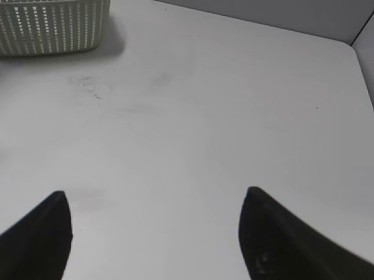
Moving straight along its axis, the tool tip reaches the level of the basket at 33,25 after 37.3 centimetres.
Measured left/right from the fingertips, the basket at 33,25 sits 15.9 centimetres to the left.
